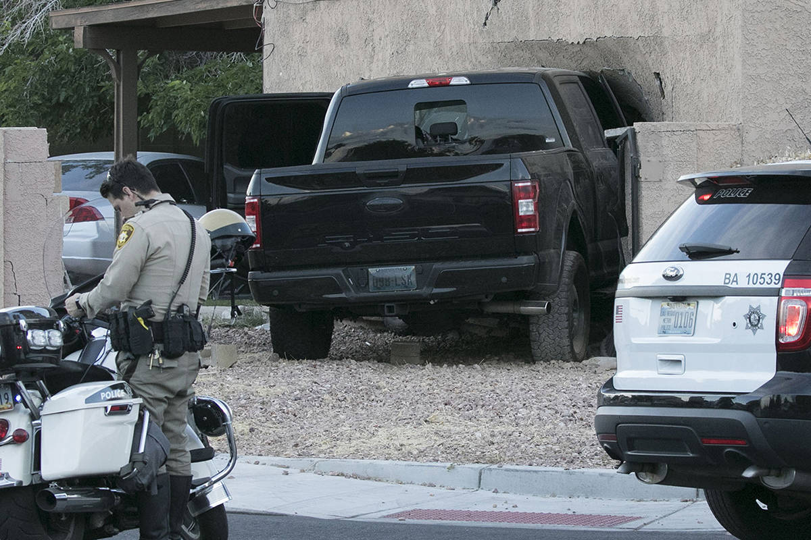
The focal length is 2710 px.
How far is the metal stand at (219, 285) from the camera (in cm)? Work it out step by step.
Opposite edges: (225, 266), (232, 319)
Real size ≈ 35.7 cm
Apparent size = √((232 − 225)² + (319 − 266)²) = 53 px
Distance = focal length × real size ÷ apparent size = 2710 × 35.7 ÷ 53 = 1825.4 cm
